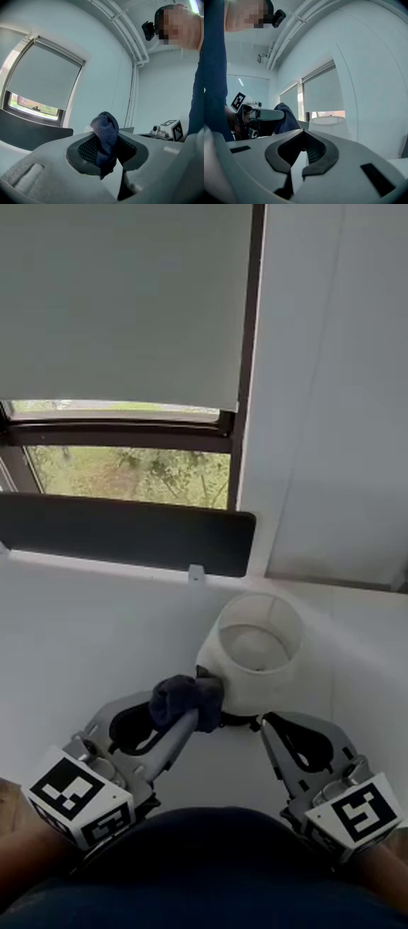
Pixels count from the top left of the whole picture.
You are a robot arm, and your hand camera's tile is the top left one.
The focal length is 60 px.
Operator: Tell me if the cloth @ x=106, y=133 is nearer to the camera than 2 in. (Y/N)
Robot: N
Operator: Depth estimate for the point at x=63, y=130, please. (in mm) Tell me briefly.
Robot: The point at x=63, y=130 has a depth from the camera of 372 mm.
